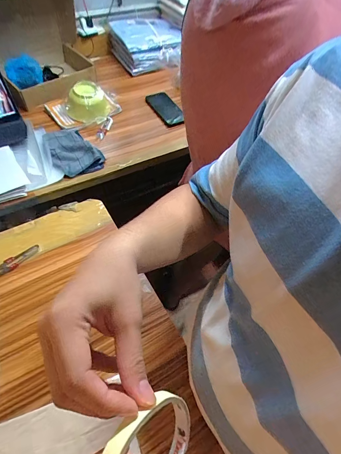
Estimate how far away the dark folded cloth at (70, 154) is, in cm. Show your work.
Opposite edges: (50, 156), (104, 156)
True size ≈ 15.4 cm
Size in the image = 104 - 50 = 54 px
Focal length ≈ 280 px
Distance from the camera = focal length · true size / size in the image = 280 · 15.4 / 54 = 79.9 cm
